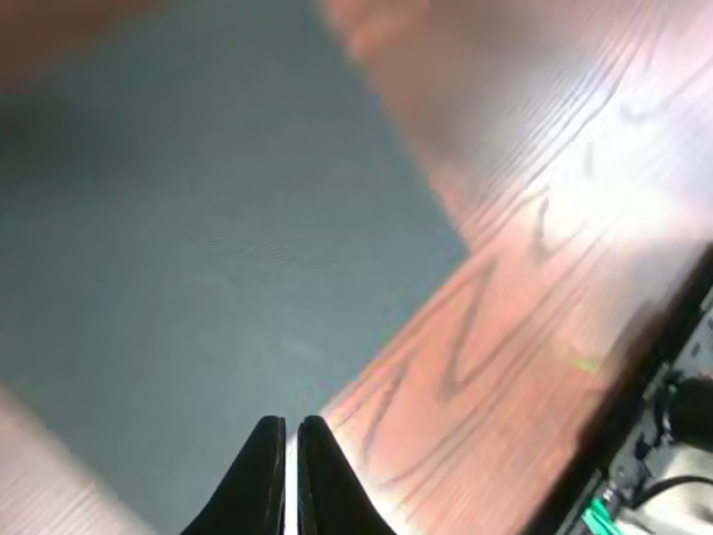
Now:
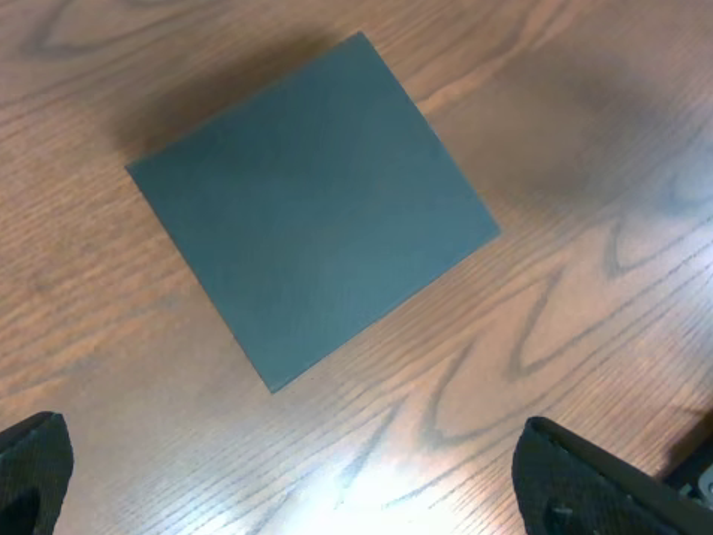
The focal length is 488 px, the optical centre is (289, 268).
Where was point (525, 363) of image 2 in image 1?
[459, 377]
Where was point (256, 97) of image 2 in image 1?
[84, 56]
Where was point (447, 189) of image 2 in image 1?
[402, 202]
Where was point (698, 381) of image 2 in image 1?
[604, 360]
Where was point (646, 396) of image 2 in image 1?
[565, 386]
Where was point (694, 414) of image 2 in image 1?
[598, 394]
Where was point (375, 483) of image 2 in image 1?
out of view
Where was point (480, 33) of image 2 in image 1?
out of view
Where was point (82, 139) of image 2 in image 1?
out of view
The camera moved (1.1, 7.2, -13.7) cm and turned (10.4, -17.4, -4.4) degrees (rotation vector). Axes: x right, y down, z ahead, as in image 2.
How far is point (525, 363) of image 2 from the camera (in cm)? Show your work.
Match in image 1: (459, 377)
Lens distortion: small
With the camera's turn undone = (459, 377) rotated by (-10.4, 17.4, 4.4) degrees = (657, 529)
Parallax in y = 529 - 363 = 166 px
Pixels from centre = 529 - 268 = 261 px
Depth = (focal length × move down - pixels from centre × move ahead) / parallax = (488 × 7.2 - 261 × (-13.7)) / 166 = (3513.6 - (-3575.7)) / 166 = 7089.3 / 166 = 42.7 cm
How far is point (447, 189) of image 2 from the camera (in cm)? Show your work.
Match in image 1: (402, 202)
Lens distortion: small
With the camera's turn undone = (402, 202) rotated by (-10.4, 17.4, 4.4) degrees = (576, 305)
Parallax in x = 576 - 447 = 129 px
Pixels from centre = 576 - 289 = 287 px
Depth = (focal length × move right - pixels from centre × move ahead) / parallax = (488 × 1.1 - 287 × (-13.7)) / 129 = (536.8 - (-3931.9)) / 129 = 4468.7 / 129 = 34.6 cm
